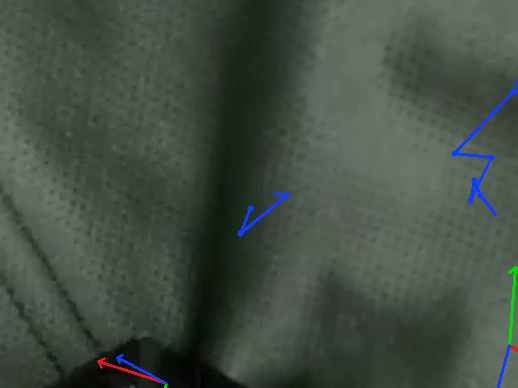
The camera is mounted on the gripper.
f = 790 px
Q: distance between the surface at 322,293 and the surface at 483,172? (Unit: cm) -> 3.1
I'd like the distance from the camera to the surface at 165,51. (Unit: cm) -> 12.1
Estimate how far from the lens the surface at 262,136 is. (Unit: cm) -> 12.0
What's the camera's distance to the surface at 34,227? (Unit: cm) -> 12.2
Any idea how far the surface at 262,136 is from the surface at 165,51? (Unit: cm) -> 1.9
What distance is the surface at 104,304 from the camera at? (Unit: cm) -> 12.3
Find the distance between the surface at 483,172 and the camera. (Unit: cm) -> 12.6
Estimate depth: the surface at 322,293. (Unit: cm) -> 12.5
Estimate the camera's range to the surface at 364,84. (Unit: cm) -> 12.2
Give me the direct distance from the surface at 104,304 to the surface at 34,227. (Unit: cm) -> 1.6
